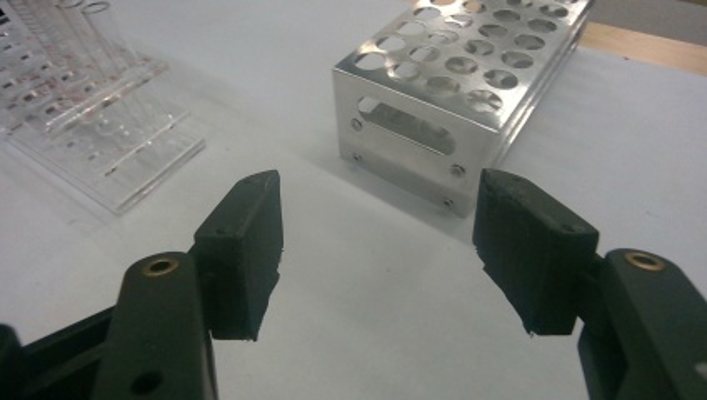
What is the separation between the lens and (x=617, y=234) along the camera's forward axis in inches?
8.70

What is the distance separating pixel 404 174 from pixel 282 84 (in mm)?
160

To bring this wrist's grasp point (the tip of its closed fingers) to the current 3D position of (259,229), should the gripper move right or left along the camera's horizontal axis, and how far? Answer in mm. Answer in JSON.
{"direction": "left", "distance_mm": 30}

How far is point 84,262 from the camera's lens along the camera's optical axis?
22.1 cm

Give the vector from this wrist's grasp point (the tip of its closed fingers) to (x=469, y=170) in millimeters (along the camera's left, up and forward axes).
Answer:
(-56, 23, 90)

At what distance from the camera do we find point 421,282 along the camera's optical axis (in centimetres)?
20.5

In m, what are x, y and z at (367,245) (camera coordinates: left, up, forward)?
(-0.009, -0.028, 0.221)

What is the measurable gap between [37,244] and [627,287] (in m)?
0.30

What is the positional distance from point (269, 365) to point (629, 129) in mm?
307

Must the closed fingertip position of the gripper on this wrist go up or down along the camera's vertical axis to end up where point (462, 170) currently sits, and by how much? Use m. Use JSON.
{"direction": "up", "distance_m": 0.023}

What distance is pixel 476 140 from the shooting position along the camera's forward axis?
0.19 m

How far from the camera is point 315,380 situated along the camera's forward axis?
0.17 m

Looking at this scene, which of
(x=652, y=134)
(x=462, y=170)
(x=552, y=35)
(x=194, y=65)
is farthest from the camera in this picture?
(x=194, y=65)

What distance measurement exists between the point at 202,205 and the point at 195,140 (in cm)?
6.2

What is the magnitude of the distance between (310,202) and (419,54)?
0.379 feet

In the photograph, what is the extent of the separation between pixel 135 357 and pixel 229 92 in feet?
1.01

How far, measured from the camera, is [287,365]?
180 millimetres

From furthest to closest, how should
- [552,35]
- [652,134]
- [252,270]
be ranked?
[652,134], [552,35], [252,270]

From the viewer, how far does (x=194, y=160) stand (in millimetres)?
273

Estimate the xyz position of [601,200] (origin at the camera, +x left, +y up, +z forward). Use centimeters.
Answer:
(-16.3, -0.1, 23.7)

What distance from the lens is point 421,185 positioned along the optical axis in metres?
0.23

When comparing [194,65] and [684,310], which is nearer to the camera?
[684,310]

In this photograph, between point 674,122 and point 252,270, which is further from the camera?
point 674,122

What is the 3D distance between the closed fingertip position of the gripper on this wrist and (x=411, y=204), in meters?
0.13

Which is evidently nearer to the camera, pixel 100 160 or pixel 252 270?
pixel 252 270

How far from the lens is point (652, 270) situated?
66 millimetres

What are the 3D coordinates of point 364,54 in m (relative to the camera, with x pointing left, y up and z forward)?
(-0.007, 0.089, 0.221)
